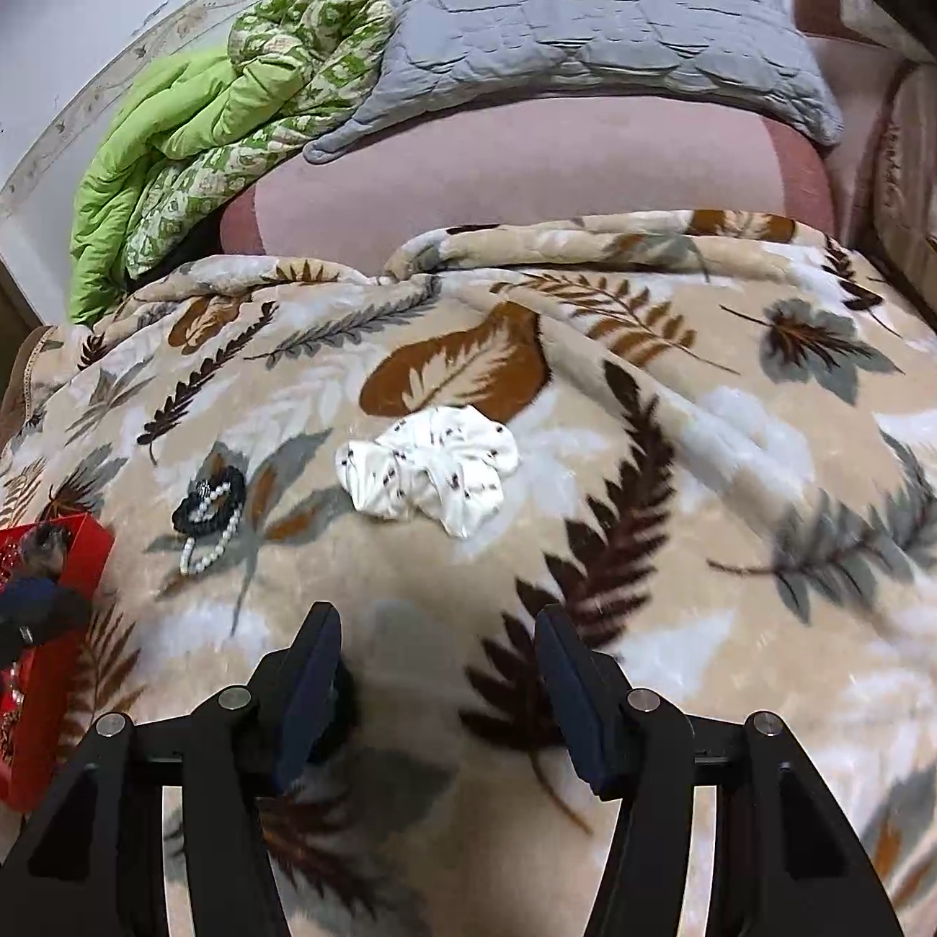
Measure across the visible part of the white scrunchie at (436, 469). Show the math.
Physical size: about 8.0 cm
Edges: (347, 442), (502, 482)
Size in pixels = sqrt((502 - 347)^2 + (482 - 442)^2) = 160 px
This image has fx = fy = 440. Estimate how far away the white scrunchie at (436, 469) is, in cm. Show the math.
Depth = focal length * physical size / size in pixels = 440 * 8.0 / 160 = 22.0 cm
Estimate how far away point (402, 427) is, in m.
0.217
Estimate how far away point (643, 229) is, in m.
0.340
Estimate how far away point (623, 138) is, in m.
0.313
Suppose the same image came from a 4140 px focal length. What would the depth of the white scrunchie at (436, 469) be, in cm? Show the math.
Depth = focal length * physical size / size in pixels = 4140 * 8.0 / 160 = 207.0 cm
